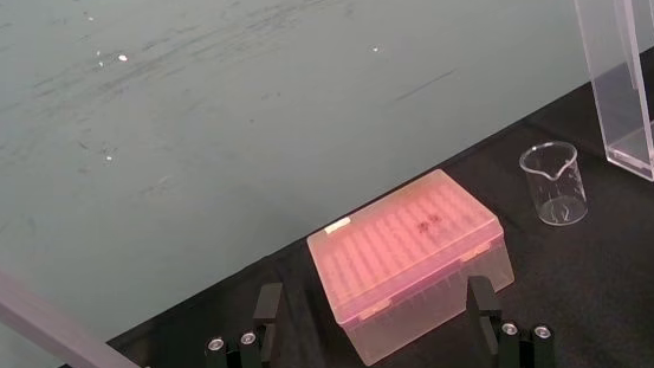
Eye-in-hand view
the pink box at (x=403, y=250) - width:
11.8 cm
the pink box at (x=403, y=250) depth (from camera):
31.0 cm
